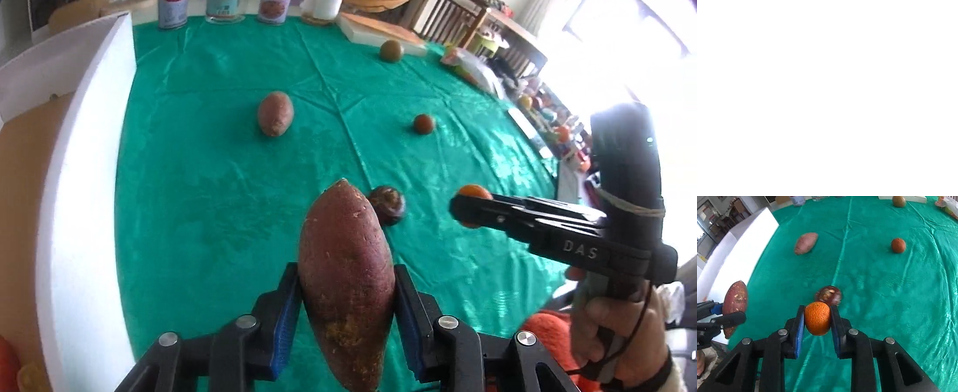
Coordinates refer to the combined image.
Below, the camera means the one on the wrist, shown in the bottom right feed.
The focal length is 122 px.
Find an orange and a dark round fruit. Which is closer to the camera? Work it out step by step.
Orange: at (818, 318), depth ≈ 9.7 cm
Dark round fruit: at (828, 295), depth ≈ 18.4 cm
Depths: 9.7 < 18.4
Answer: orange
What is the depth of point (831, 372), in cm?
13.5
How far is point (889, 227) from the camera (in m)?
0.24
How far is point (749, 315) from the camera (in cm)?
24.9
